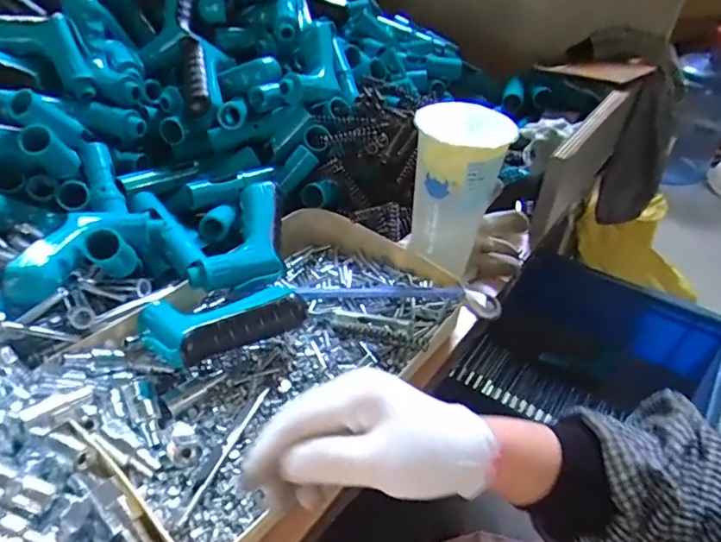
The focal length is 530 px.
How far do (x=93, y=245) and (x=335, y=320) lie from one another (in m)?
0.211

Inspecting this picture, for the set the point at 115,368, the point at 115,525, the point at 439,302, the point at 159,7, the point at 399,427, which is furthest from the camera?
the point at 159,7

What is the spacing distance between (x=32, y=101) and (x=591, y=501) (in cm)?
56.6

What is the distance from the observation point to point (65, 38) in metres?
0.553

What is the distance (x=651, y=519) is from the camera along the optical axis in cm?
30.1

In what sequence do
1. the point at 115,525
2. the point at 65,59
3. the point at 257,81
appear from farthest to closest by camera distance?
the point at 257,81 > the point at 65,59 > the point at 115,525

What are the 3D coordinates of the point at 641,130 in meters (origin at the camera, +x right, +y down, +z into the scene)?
(0.429, -0.214, 0.805)

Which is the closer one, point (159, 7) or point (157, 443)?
point (157, 443)

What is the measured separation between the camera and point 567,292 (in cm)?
86.0

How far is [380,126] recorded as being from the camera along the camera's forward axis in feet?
1.983

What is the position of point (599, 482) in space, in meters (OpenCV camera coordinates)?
(0.145, 0.128, 0.319)

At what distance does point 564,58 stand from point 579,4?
0.085 m

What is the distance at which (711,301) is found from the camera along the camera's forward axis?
1468mm

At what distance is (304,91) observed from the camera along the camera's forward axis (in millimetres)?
593

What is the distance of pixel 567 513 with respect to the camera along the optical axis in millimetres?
335

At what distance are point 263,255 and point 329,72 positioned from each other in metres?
0.275

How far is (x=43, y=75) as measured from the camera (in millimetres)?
562

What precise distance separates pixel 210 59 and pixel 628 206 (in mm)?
701

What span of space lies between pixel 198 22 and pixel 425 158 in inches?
15.49

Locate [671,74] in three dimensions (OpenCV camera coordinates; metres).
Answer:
(0.445, -0.281, 0.754)

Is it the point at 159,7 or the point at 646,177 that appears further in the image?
the point at 646,177

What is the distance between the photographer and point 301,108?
2.035 ft

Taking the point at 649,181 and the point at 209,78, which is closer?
the point at 209,78
